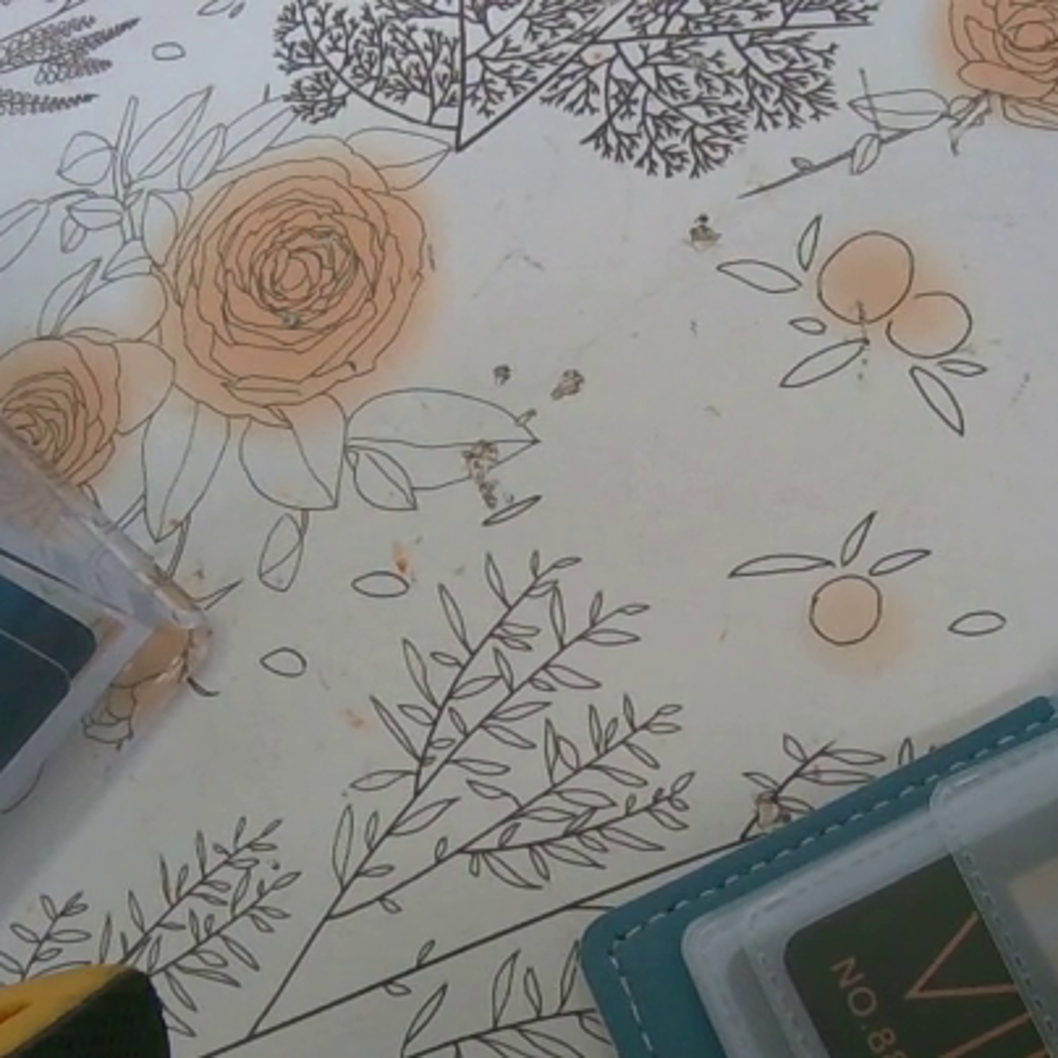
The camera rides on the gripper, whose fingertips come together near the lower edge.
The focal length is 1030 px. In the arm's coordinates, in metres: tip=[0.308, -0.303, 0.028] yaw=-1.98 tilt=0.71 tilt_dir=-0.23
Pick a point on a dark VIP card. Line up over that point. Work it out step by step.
Dark VIP card: pixel (936, 1025)
Spot straight below the gripper: (678, 998)
Gap right in the image: about 0.025 m
Gap up in the image: about -0.002 m
Image right, in the arm's axes = (cos(yaw), sin(yaw)) = (cos(-1.98), sin(-1.98)) = (-0.398, -0.917)
Image up, in the arm's axes = (-sin(yaw), cos(yaw)) = (0.917, -0.398)
Move = gap right * image right + gap up * image up = 0.025 * (-0.398, -0.917) + (-0.002) * (0.917, -0.398) = (-0.012, -0.022) m
Target = tip + move = (0.308, -0.303) + (-0.012, -0.022) = (0.296, -0.325) m
Length of the move = sqrt((-0.012)^2 + (-0.022)^2) = 0.025 m
Already lined up (within 0.02 m)? 0.025 >= 0.02, so no
